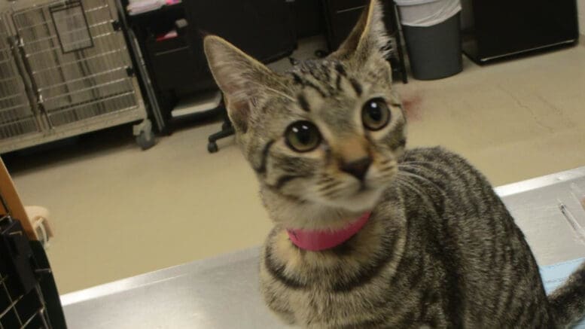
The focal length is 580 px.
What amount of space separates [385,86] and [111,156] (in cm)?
304

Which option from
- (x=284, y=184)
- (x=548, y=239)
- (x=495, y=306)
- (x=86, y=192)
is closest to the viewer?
(x=284, y=184)

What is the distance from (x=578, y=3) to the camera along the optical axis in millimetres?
3412

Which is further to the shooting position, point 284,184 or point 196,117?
point 196,117

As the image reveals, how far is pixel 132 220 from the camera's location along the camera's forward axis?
8.93ft

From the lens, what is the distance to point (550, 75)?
312 centimetres

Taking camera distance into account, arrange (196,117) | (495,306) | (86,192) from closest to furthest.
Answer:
(495,306) < (86,192) < (196,117)

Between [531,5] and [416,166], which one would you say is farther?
[531,5]

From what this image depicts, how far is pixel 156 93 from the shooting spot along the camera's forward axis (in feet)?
11.6

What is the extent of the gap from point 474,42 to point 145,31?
2.07 m

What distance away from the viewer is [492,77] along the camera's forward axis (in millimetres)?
3312

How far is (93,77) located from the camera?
11.5 ft

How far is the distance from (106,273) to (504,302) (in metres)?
1.82

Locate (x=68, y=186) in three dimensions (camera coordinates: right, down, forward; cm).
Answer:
(-126, 12, 327)

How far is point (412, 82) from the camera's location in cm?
354

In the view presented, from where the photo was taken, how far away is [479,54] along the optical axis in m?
3.54

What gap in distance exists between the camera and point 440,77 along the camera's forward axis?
137 inches

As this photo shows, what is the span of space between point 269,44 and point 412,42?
3.37 ft

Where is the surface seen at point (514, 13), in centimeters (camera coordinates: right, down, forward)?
(131, -89, 342)

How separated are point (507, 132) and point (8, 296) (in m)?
2.35

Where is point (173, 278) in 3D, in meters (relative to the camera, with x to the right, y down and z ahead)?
(-0.24, 0.24, 1.20)

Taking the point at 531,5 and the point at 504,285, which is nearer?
the point at 504,285

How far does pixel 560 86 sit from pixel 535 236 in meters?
2.10
